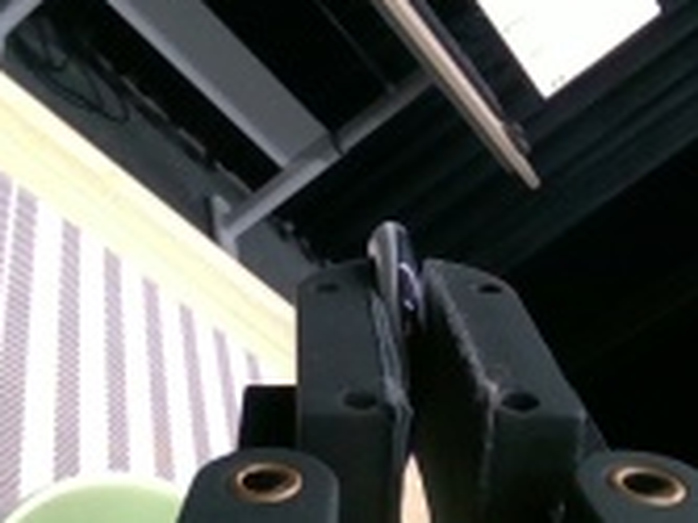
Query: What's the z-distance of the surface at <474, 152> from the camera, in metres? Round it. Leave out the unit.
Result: 2.6
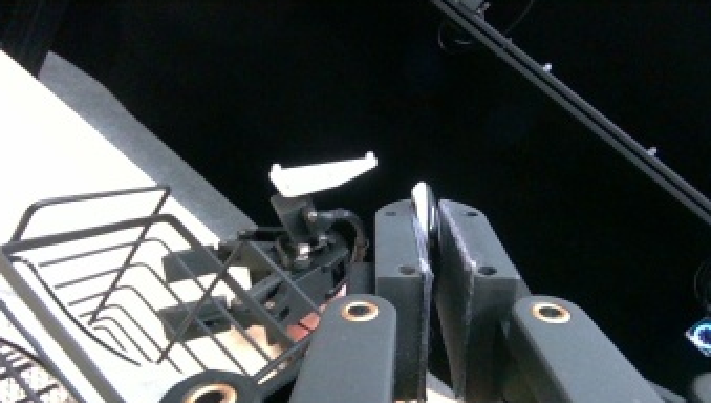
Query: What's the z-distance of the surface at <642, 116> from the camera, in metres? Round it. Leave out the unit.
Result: 1.0
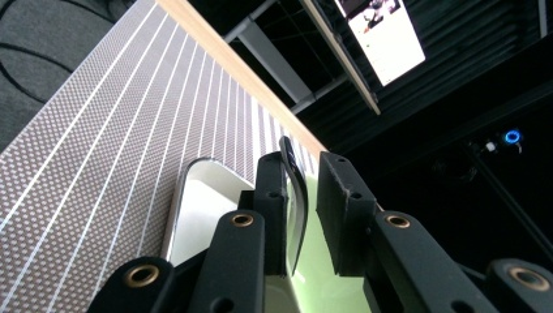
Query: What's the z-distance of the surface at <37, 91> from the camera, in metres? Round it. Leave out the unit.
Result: 0.8
